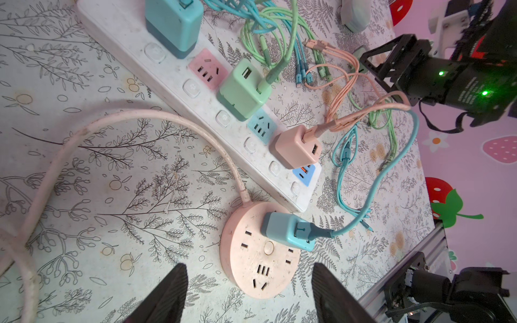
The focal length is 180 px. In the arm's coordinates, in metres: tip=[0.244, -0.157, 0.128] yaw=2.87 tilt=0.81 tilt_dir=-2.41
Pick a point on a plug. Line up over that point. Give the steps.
Plug: at (173, 17)
Where the gripper would land: (194, 239)
Offset right in the picture ≈ -0.042 m
Offset up in the picture ≈ 0.171 m
Picture right, in the arm's axes = (cos(yaw), sin(yaw)) = (cos(2.87), sin(2.87)) = (-0.963, 0.268)
Picture up, in the arm's axes = (-sin(yaw), cos(yaw)) = (-0.268, -0.963)
Move = offset right × picture right + offset up × picture up = -0.042 × (-0.963, 0.268) + 0.171 × (-0.268, -0.963) = (-0.005, -0.176) m
New position = tip + move = (0.244, -0.157) + (-0.005, -0.176) = (0.239, -0.333) m
Distance to move = √((-0.005)² + (-0.176)²) = 0.176 m
Lined up already (within 0.02 m)? 0.176 ≥ 0.02, so no
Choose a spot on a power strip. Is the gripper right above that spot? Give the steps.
Power strip: at (114, 19)
Where the gripper would land: (194, 239)
Offset right in the picture ≈ -0.086 m
Offset up in the picture ≈ 0.183 m
Picture right, in the arm's axes = (cos(yaw), sin(yaw)) = (cos(2.87), sin(2.87)) = (-0.963, 0.268)
Picture up, in the arm's axes = (-sin(yaw), cos(yaw)) = (-0.268, -0.963)
Move = offset right × picture right + offset up × picture up = -0.086 × (-0.963, 0.268) + 0.183 × (-0.268, -0.963) = (0.034, -0.199) m
New position = tip + move = (0.244, -0.157) + (0.034, -0.199) = (0.278, -0.356) m
Distance to move = √(0.034² + (-0.199)²) = 0.202 m
Lined up (within 0.02 m)? 0.202 ≥ 0.02, so no
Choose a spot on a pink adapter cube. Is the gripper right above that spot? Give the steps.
Pink adapter cube: at (297, 154)
Where the gripper would land: (194, 239)
Offset right in the picture ≈ 0.092 m
Offset up in the picture ≈ 0.085 m
Picture right, in the arm's axes = (cos(yaw), sin(yaw)) = (cos(2.87), sin(2.87)) = (-0.963, 0.268)
Picture up, in the arm's axes = (-sin(yaw), cos(yaw)) = (-0.268, -0.963)
Move = offset right × picture right + offset up × picture up = 0.092 × (-0.963, 0.268) + 0.085 × (-0.268, -0.963) = (-0.111, -0.057) m
New position = tip + move = (0.244, -0.157) + (-0.111, -0.057) = (0.133, -0.214) m
Distance to move = √((-0.111)² + (-0.057)²) = 0.125 m
Lined up (within 0.02 m)? 0.125 ≥ 0.02, so no
